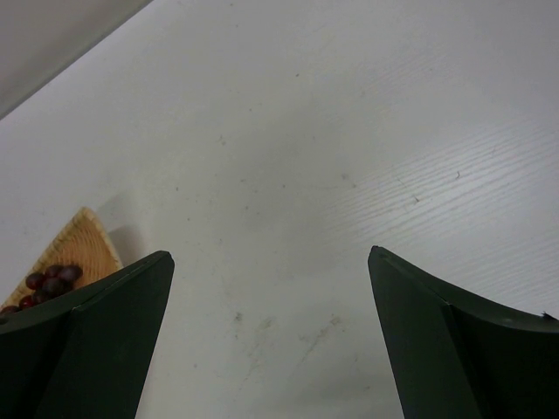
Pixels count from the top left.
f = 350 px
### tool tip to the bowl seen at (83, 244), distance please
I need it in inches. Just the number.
13.1

